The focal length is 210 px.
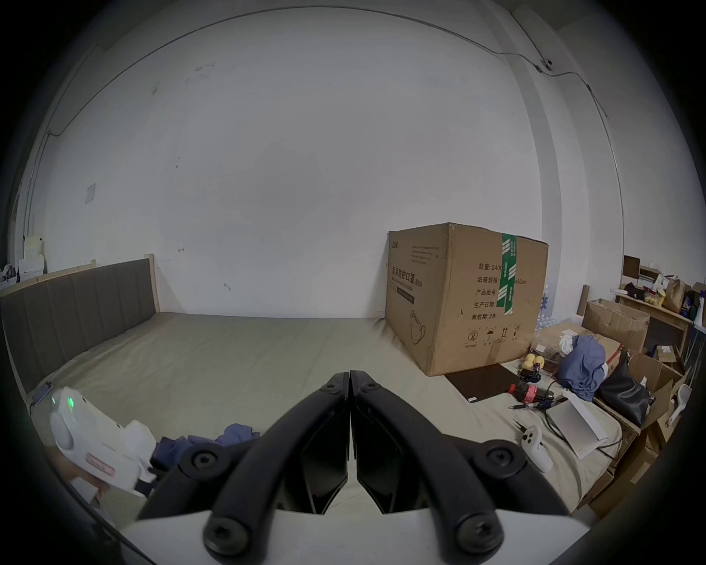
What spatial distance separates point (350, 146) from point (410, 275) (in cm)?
80.5

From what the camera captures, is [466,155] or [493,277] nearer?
[493,277]

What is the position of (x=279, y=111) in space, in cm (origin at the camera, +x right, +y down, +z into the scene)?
(-44.2, -102.7, 92.0)

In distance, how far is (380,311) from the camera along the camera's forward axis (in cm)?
123.7

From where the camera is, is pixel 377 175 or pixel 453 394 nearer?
pixel 453 394

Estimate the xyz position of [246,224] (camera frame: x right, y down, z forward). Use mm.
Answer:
(-596, -326, 1037)

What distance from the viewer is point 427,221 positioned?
117.0 cm

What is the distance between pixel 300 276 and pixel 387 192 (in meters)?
0.683

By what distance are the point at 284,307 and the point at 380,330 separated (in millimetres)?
556

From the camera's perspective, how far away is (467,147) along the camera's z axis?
1.095m

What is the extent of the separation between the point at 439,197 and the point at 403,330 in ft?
2.739

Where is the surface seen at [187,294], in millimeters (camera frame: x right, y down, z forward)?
(-1048, 73, 1050)

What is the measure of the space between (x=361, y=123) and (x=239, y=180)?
2.570ft

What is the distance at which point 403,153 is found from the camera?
42.00 inches

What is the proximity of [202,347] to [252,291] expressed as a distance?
46.9 centimetres

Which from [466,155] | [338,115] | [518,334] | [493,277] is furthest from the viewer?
[466,155]

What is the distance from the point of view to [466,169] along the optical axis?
112.7cm

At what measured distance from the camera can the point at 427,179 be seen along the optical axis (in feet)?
3.660

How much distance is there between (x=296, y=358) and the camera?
2.357ft

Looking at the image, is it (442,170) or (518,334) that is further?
(442,170)

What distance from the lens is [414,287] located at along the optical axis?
797mm

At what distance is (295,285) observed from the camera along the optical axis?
113.8 cm

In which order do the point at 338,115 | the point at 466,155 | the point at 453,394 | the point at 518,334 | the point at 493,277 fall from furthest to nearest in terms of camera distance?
the point at 466,155
the point at 338,115
the point at 518,334
the point at 493,277
the point at 453,394
